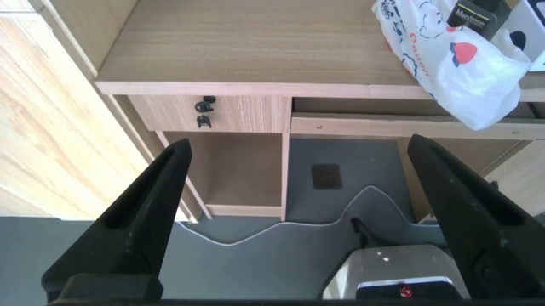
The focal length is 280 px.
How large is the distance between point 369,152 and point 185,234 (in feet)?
2.59

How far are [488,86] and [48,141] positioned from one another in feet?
2.54

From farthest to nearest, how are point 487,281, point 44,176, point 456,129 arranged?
point 44,176 → point 456,129 → point 487,281

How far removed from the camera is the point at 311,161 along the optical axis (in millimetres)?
1153

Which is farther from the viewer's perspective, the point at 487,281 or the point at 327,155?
the point at 327,155

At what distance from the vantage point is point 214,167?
3.303 feet

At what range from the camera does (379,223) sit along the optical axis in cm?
100.9

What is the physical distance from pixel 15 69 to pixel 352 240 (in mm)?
965

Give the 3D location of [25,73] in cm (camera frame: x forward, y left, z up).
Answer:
(44.4, 38.7, 13.4)

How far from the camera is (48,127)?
21.82 inches

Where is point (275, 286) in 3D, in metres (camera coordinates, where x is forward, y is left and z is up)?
(0.906, -0.015, -0.413)

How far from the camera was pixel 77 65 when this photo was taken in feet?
1.40

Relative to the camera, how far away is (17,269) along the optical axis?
0.95 metres

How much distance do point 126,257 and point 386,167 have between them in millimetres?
1172

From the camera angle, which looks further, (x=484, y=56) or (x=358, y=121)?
(x=358, y=121)

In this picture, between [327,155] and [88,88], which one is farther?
[327,155]

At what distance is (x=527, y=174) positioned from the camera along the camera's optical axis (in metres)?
0.68

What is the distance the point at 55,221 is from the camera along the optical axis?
1.04 m

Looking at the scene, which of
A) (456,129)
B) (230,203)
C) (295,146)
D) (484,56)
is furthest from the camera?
(295,146)

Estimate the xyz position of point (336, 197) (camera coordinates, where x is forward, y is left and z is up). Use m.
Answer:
(1.065, -0.248, -0.148)

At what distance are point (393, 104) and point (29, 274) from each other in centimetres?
121.2

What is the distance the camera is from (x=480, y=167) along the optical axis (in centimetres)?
69.4

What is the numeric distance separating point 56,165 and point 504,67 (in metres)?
0.87
